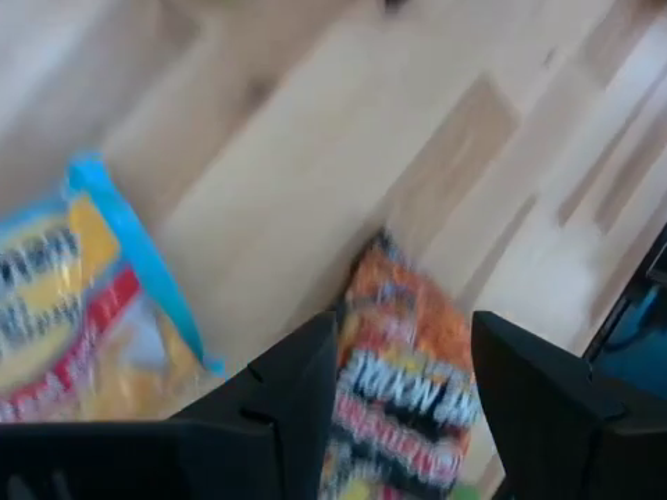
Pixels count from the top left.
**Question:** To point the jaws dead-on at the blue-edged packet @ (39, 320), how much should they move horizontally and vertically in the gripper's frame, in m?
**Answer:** 0.138 left; 0.030 down

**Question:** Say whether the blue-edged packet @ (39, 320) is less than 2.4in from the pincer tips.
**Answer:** No.

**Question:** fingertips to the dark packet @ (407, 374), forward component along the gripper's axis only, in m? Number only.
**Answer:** 0.126

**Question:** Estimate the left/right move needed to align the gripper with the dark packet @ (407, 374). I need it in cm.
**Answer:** 1.6 right

